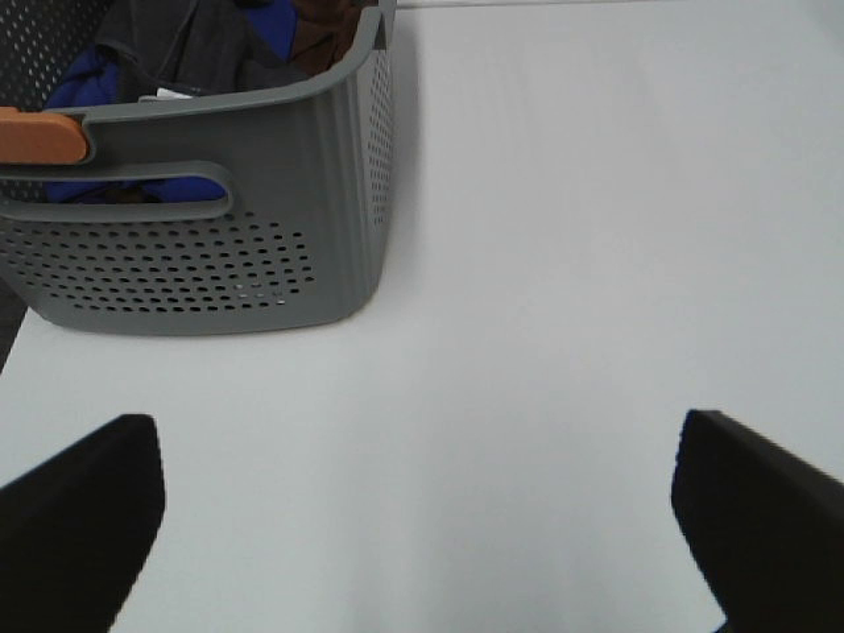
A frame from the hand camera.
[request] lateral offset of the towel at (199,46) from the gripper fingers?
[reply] Left by 0.153 meters
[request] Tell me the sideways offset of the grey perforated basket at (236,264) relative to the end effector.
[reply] Left by 0.098 meters
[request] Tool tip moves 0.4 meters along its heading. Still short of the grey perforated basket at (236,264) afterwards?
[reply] No
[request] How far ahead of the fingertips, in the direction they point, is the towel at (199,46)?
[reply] 0.406 meters
